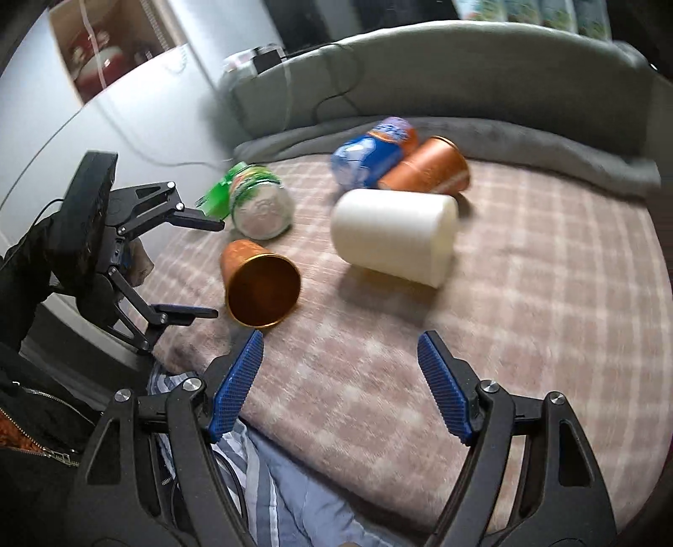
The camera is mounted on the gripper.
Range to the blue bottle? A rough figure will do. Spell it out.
thirty centimetres
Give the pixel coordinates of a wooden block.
not visible
